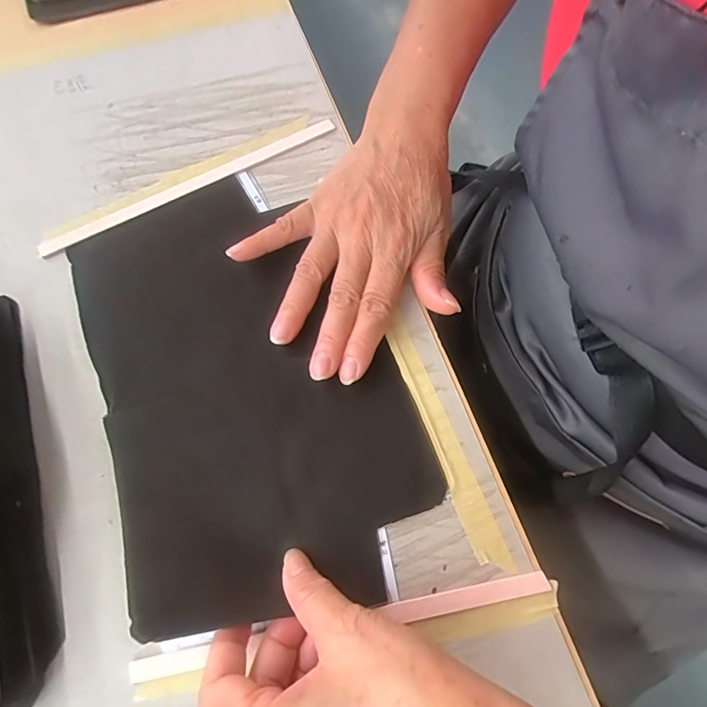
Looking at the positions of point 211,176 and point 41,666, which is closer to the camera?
point 41,666

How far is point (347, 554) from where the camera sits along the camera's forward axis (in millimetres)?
255

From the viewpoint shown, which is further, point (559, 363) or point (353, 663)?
point (559, 363)

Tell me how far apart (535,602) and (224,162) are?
1.110 ft

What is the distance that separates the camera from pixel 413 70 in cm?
29.9

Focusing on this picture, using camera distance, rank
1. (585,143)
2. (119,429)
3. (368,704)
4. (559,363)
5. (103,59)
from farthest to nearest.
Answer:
1. (103,59)
2. (559,363)
3. (119,429)
4. (585,143)
5. (368,704)

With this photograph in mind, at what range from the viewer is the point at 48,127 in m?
0.346

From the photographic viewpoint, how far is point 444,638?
0.244m

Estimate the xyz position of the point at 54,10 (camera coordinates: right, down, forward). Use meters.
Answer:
(-0.240, -0.276, 0.381)

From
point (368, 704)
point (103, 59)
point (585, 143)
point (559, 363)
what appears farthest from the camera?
point (103, 59)

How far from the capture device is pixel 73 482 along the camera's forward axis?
26.8 cm

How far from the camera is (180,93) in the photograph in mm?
358

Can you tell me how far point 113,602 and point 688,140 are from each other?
0.332m

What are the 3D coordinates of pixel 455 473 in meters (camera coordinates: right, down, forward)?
(0.058, 0.069, 0.271)

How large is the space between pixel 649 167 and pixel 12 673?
36.2cm

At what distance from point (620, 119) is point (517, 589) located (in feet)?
0.760

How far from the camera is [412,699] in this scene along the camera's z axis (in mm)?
163

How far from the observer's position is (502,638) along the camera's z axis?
0.805 feet

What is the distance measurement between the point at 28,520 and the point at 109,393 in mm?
78

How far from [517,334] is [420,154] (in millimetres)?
145

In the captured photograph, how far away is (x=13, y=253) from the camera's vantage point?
31.1cm

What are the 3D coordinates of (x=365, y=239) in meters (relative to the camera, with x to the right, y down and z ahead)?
(0.007, -0.069, 0.286)
